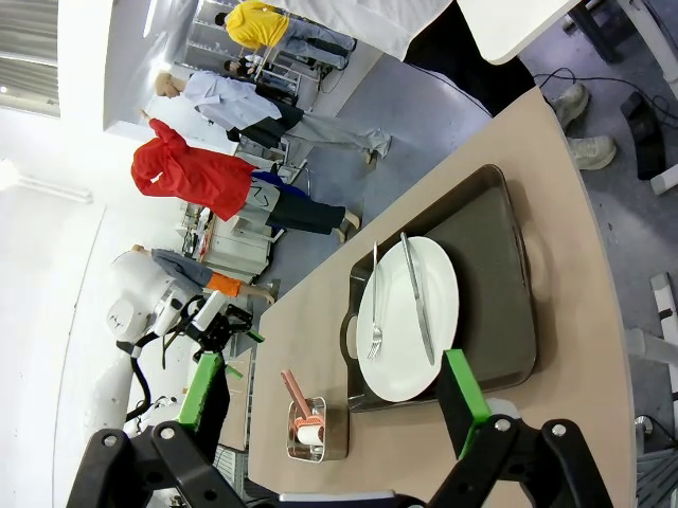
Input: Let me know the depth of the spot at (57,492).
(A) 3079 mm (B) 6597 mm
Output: A
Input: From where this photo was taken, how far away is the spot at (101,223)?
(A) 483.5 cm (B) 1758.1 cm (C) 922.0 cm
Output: A
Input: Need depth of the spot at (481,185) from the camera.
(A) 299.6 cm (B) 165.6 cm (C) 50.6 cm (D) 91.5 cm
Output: C
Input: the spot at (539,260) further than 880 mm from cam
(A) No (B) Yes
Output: A
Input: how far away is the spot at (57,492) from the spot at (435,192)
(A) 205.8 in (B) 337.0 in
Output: A
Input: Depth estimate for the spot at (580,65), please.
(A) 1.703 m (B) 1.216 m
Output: B
